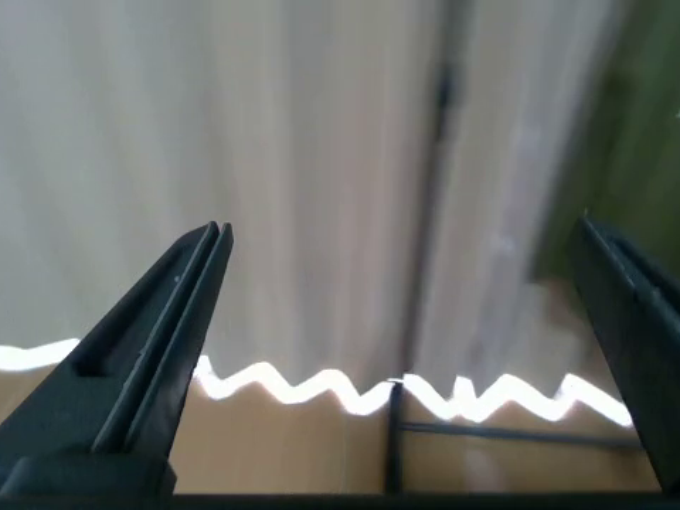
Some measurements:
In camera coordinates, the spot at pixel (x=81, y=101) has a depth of 78 centimeters.
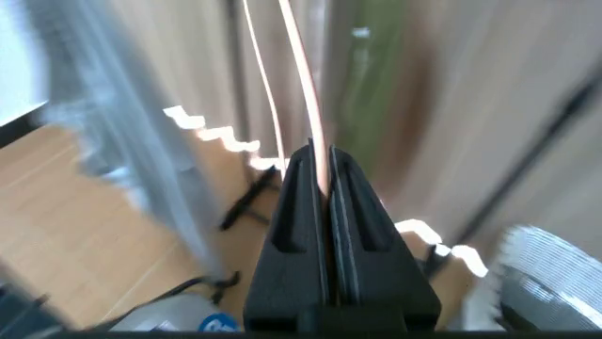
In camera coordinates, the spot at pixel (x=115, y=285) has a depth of 113 centimeters.
